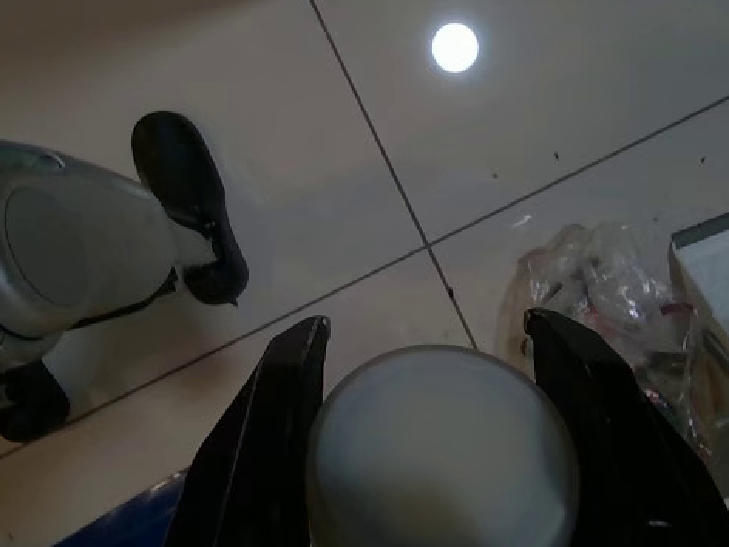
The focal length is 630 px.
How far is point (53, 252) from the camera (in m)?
0.25
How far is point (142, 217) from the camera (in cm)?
33.0
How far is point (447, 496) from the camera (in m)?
0.07
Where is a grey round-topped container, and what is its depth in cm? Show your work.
Position in the image: (442, 470)
Endpoints: (308, 473), (575, 473)
Apparent size = 575 − 308 = 267 px
True size ≈ 3.4 cm
Depth = focal length × true size / apparent size = 630 × 3.4 / 267 = 8.0 cm
